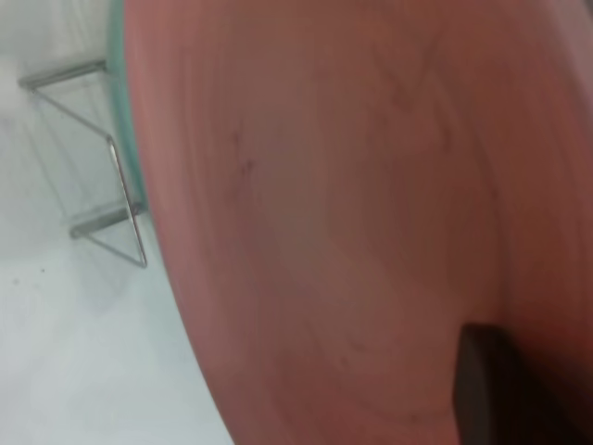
distance from the plate at (352, 184) to the rack at (121, 184) is roughly 7.9 in
From the surface at (277, 141) to the surface at (538, 364) it is 4.5 in.
The distance from the camera to the rack at (121, 184) exceeds that to the plate at (352, 184) by 6.3 in.
